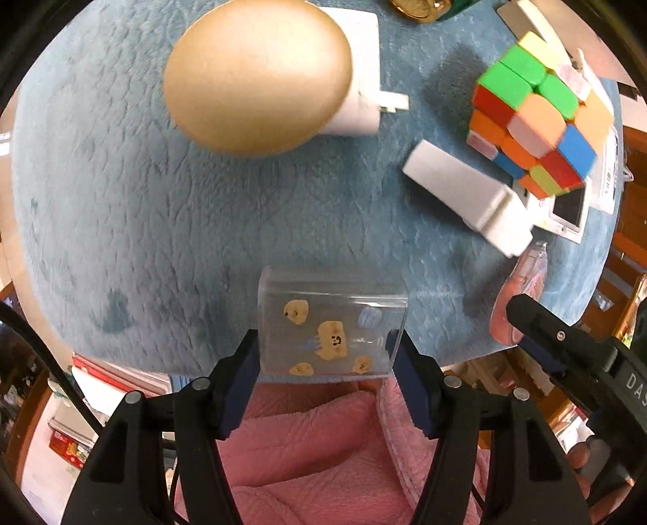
The camera sees the point at x=466, y=316 at a depth of 18 centimeters.
The scene depth at the point at x=224, y=229 is 12 centimeters.
Along the camera's viewing axis, the point at x=189, y=440 is 5 centimeters out.
The 3D distance between the point at x=224, y=229 and the point at x=466, y=316 comes to 19 centimeters.
The point at x=207, y=336 and the point at x=189, y=440 are 11 centimeters apart.
